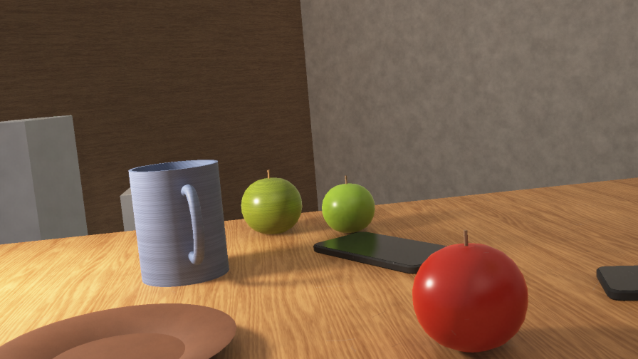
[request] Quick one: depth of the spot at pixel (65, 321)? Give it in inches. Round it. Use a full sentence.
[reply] The camera sees the spot at pixel (65, 321) at a depth of 21 inches.
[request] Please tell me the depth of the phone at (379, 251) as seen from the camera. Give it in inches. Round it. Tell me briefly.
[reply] The scene depth at the phone at (379, 251) is 27 inches.
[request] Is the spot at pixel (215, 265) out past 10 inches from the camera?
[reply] yes
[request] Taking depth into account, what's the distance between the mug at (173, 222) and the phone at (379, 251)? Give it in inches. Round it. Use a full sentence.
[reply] The mug at (173, 222) and the phone at (379, 251) sit about 8 inches from each other.
